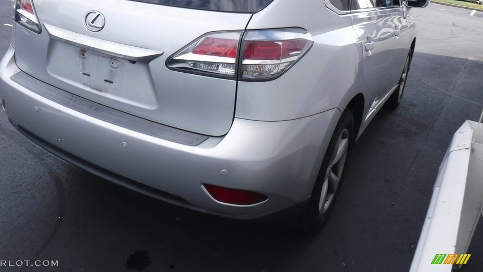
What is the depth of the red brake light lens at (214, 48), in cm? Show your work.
Endpoints: (194, 47), (236, 51)
Physical size ~ 18.3 cm
Size in pixels = sqrt((236 - 194)**2 + (51 - 47)**2) = 42 px
Focal length ~ 480 px
Depth = focal length * physical size / size in pixels = 480 * 18.3 / 42 = 209.1 cm
